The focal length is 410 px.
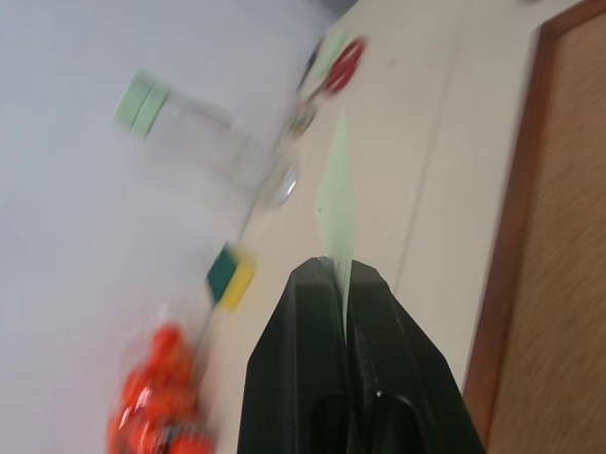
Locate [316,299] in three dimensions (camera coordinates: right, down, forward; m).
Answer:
(0.002, 0.013, 0.074)

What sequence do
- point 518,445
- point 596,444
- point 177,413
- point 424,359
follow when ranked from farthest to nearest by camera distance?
point 177,413 > point 518,445 > point 596,444 > point 424,359

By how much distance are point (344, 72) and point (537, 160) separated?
40.9 cm

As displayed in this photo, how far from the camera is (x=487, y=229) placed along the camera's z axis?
25.0cm

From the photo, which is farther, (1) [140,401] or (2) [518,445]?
(1) [140,401]

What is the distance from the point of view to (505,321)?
0.201 meters

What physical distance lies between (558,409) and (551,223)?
3.40 inches

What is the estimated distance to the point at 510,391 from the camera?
0.185 metres

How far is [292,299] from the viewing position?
75 mm

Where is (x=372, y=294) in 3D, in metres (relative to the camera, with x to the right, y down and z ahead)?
(0.013, 0.012, 0.074)

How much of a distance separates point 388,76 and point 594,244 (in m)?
0.333

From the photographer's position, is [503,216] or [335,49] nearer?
[503,216]

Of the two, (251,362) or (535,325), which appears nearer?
(251,362)

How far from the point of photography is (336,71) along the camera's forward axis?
23.87 inches

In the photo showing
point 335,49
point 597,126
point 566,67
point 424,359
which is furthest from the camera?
point 335,49

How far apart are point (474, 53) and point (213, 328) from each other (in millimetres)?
459

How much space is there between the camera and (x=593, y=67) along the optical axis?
0.221 meters

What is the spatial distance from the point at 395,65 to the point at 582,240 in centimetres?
32.9

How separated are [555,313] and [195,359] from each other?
0.494m

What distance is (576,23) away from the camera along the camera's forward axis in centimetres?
24.2

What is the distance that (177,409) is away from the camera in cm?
44.0

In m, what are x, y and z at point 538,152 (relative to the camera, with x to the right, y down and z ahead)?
(0.130, -0.041, 0.227)

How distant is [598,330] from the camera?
16.7cm
